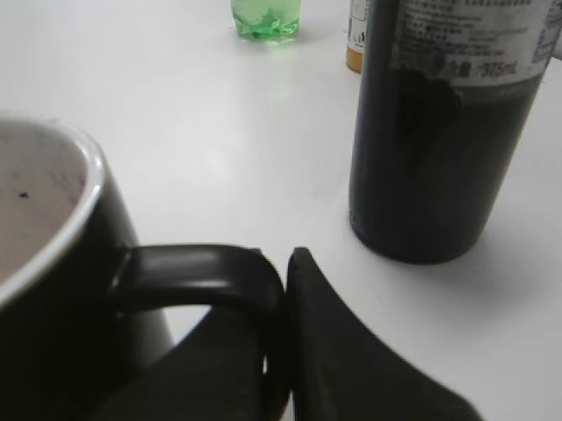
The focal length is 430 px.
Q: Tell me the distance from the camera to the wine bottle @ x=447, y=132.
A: approximately 13.5 cm
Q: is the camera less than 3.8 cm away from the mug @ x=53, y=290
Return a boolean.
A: false
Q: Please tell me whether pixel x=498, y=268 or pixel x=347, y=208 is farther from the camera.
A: pixel x=347, y=208
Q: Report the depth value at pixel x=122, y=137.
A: approximately 25.6 cm
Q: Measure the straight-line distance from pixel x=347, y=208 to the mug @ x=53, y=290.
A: approximately 14.8 cm
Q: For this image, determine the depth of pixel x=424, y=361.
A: approximately 14.1 cm
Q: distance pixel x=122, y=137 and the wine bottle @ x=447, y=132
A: approximately 19.1 cm
